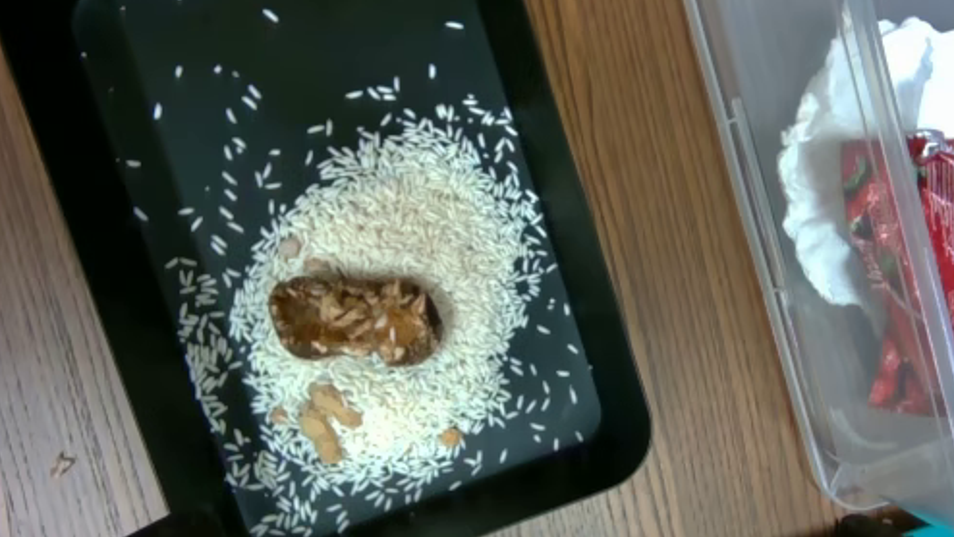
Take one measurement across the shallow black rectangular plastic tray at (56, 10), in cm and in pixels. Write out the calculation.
Physical size ≈ 19.0 cm
Opposite edges: (94, 302), (562, 135)
Size in the image = sqrt((562 - 94)^2 + (302 - 135)^2) = 497 px
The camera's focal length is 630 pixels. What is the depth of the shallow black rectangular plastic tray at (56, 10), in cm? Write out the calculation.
Distance = focal length * physical size / size in the image = 630 * 19.0 / 497 = 24.1 cm
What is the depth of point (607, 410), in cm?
29.0
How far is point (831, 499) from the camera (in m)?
0.32
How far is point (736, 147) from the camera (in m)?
0.30
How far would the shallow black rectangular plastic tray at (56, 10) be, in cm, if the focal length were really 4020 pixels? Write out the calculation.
Distance = focal length * physical size / size in the image = 4020 * 19.0 / 497 = 153.7 cm
